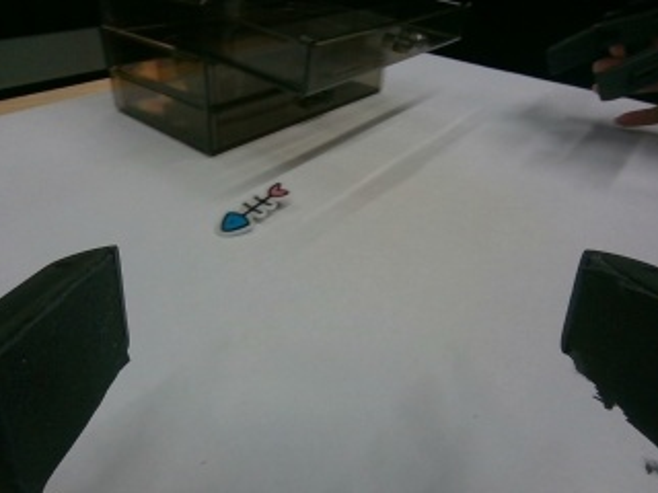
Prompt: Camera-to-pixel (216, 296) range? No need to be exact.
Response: About 0.22 m.

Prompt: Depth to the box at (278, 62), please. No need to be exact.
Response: About 0.26 m.

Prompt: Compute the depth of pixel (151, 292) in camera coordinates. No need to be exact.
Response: About 0.21 m.

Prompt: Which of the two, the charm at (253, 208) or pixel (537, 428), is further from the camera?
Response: The charm at (253, 208).

